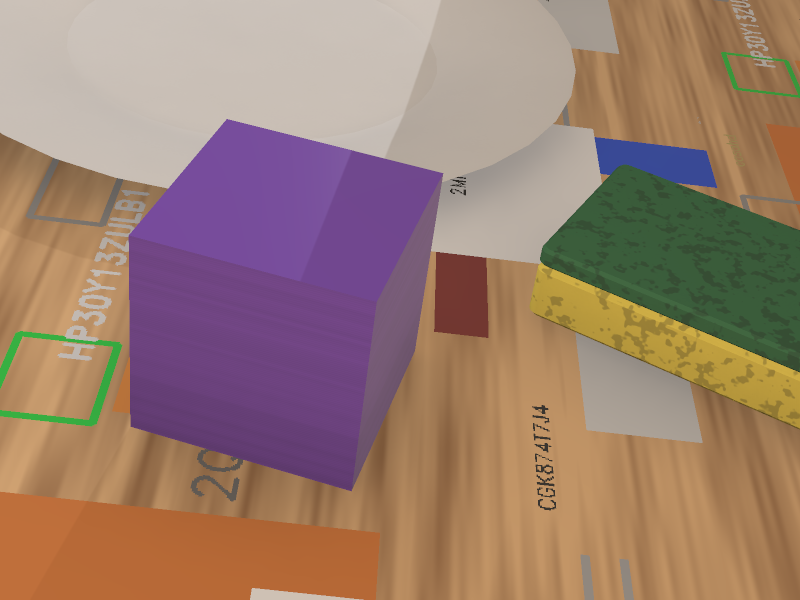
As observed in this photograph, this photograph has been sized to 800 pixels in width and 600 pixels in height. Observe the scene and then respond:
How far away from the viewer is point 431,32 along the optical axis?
0.538 metres

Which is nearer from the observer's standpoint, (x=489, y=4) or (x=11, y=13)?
(x=11, y=13)

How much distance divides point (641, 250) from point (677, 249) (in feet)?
0.038

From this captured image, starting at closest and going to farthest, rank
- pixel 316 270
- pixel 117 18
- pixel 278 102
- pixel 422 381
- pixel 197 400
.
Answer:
1. pixel 316 270
2. pixel 197 400
3. pixel 422 381
4. pixel 278 102
5. pixel 117 18

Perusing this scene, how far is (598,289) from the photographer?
1.262 feet

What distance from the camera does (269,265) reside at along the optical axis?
0.304 metres

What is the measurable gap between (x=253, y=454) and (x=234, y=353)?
32mm

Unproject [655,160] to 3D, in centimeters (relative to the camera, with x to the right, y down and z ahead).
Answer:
(9.4, -5.1, 48.6)

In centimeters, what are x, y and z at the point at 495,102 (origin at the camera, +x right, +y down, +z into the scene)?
(3.5, -7.2, 48.4)

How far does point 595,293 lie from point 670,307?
2.3 centimetres

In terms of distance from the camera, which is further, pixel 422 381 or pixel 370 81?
pixel 370 81

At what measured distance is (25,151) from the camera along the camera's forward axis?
1.448 ft

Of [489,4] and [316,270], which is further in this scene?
[489,4]

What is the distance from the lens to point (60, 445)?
33.5cm

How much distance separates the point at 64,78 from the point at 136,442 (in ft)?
0.599

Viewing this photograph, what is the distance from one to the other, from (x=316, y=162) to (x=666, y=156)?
19.2 cm

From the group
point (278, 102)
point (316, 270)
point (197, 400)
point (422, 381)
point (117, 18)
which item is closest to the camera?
point (316, 270)

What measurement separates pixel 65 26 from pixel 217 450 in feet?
0.771

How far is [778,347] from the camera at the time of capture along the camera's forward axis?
1.188 ft

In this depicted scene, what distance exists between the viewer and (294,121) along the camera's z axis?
47.0 cm

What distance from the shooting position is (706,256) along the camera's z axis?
0.393 m

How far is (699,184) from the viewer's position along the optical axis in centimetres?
47.6

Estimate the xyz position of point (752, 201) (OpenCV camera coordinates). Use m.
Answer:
(0.126, -0.035, 0.471)
